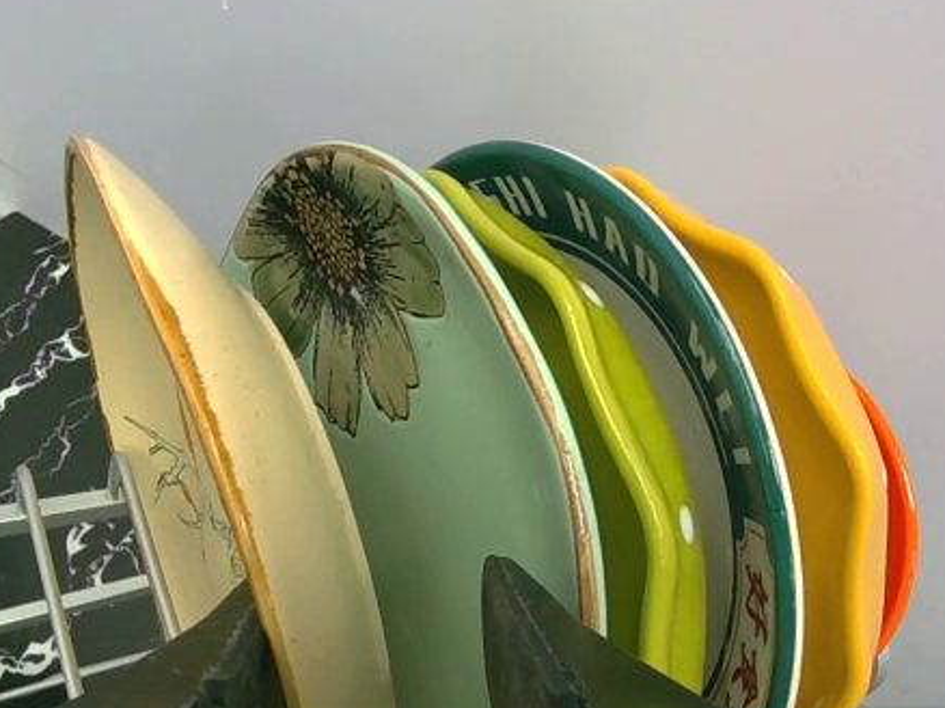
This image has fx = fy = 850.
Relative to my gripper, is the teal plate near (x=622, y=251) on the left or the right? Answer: Right
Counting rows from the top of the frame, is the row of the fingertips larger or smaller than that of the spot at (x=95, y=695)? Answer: Smaller
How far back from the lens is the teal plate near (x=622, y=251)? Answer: Approximately 18.3 centimetres
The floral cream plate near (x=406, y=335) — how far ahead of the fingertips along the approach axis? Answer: Approximately 6.3 centimetres
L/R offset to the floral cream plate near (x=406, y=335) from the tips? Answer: Right 0.4 centimetres
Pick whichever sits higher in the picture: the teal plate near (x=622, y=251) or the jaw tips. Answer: The teal plate near (x=622, y=251)
